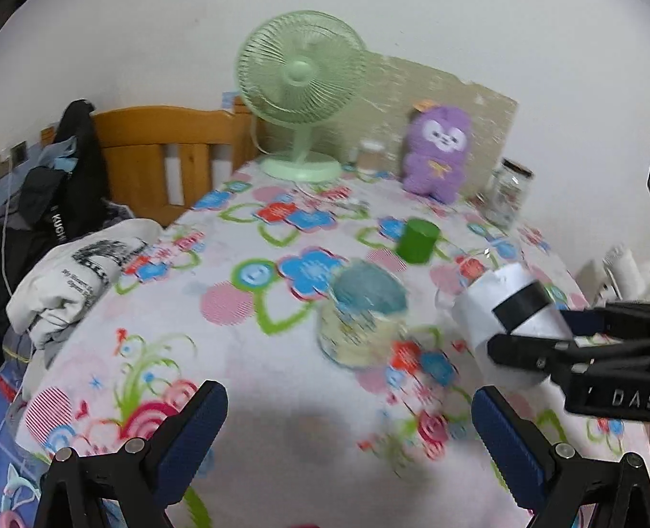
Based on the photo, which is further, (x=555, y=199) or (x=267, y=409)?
(x=555, y=199)

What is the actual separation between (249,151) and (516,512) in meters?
0.769

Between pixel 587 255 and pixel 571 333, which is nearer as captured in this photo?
pixel 571 333

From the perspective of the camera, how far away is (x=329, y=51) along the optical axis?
382 mm

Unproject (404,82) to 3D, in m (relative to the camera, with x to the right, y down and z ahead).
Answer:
(0.165, -0.409, 0.550)

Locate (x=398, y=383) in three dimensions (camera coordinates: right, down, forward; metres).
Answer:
(0.061, 0.100, 0.227)

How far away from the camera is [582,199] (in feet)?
1.902

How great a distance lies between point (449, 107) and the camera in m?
0.543

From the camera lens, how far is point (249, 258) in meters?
0.338

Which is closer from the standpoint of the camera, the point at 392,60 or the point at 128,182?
the point at 392,60

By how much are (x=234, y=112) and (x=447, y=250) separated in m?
0.554

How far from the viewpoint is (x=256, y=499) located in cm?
13.9

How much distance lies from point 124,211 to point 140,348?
0.786 m

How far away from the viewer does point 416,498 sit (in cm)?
14.6

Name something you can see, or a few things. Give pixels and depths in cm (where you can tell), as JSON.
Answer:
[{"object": "green cylinder", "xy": [417, 241], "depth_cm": 36.2}, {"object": "purple plush toy", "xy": [435, 154], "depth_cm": 54.2}, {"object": "flowered tablecloth", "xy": [249, 348], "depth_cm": 23.8}, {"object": "green fan", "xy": [298, 94], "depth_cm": 42.2}, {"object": "blue lid", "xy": [364, 314], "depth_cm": 19.9}, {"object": "glass jar", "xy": [507, 194]}]

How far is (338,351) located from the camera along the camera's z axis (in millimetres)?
225

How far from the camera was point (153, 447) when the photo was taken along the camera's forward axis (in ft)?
0.201

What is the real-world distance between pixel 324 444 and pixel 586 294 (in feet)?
3.513
